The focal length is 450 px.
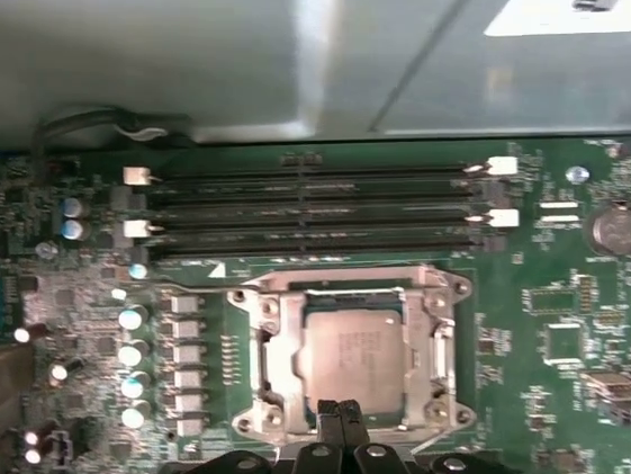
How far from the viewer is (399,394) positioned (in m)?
0.184

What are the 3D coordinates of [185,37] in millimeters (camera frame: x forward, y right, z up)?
(98, -29, 45)

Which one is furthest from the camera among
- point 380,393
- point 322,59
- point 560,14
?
point 380,393

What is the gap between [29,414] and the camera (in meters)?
0.187

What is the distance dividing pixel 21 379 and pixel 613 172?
0.265m

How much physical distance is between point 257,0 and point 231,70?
0.126 feet

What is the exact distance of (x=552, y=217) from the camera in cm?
19.3

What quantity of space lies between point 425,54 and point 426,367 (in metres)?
0.129

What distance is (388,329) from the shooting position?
0.600 ft

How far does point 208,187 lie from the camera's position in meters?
0.186

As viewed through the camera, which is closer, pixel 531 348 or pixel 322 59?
pixel 322 59

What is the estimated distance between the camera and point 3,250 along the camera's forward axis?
0.606ft

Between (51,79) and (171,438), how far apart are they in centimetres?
14.8

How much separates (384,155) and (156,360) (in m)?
0.130

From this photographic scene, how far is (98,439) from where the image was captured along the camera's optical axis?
188 millimetres

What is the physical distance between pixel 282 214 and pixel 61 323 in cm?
10.6

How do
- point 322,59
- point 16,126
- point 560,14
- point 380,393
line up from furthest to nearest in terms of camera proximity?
1. point 380,393
2. point 16,126
3. point 322,59
4. point 560,14

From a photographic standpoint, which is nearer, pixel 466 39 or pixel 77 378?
pixel 466 39

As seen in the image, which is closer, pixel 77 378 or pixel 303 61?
pixel 303 61

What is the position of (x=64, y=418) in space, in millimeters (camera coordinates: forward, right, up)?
(187, -108, -78)

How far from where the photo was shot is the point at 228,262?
0.189 metres

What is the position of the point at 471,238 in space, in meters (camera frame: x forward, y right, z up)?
(0.188, 0.065, 0.000)

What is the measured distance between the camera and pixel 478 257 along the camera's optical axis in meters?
0.192
